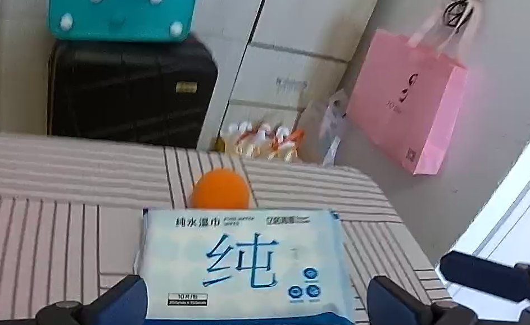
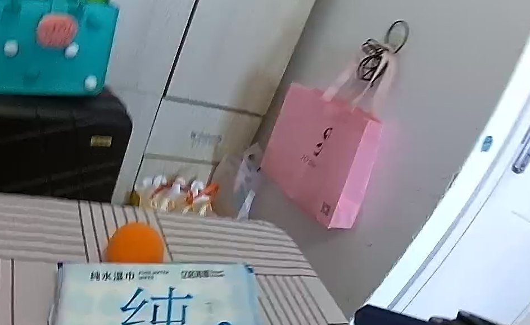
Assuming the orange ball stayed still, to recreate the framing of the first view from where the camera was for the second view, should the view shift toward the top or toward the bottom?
Toward the bottom.
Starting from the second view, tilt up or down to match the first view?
Down.
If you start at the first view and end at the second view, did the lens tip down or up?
Up.
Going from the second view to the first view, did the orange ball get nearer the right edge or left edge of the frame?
Right edge.
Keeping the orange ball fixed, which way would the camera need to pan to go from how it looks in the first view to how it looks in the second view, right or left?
Right.
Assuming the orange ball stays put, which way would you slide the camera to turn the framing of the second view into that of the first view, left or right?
Left.
